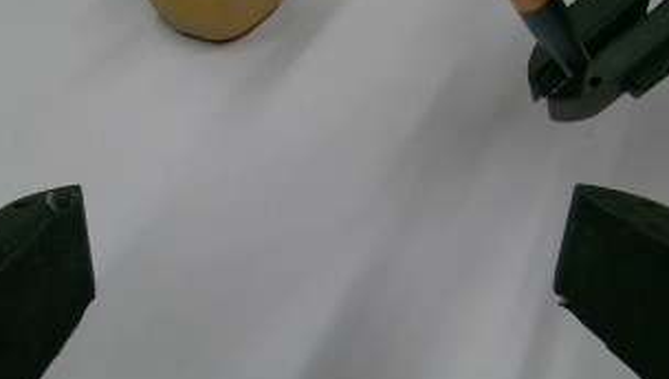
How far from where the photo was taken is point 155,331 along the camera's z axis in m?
0.170

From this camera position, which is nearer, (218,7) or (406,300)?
(406,300)

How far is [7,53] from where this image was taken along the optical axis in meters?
0.245

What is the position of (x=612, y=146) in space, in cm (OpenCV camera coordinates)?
(13.4, -2.1, 24.3)

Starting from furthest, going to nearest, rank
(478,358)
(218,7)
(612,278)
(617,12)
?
(218,7)
(478,358)
(617,12)
(612,278)

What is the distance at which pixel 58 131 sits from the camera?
0.219m

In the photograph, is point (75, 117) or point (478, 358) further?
point (75, 117)

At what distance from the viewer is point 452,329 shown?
183 mm

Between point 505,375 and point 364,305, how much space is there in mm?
55

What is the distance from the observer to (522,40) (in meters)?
0.285

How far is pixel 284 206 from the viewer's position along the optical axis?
0.678 ft

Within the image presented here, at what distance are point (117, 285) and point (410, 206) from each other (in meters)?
0.126

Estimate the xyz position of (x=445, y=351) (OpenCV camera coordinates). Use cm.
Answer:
(4.0, 5.9, 17.8)

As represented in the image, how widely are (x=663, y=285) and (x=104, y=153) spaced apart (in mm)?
211

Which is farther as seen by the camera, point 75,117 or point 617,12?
point 75,117

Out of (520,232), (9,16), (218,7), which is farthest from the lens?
(9,16)

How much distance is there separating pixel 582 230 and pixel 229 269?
13.3 cm

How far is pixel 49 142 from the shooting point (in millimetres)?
215

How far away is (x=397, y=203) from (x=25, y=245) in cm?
16.3

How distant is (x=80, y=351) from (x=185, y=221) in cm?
6.4

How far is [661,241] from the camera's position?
75 millimetres

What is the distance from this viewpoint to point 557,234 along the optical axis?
21.1 cm

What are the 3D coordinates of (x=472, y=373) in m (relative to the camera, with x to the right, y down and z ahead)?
(0.049, 0.066, 0.174)
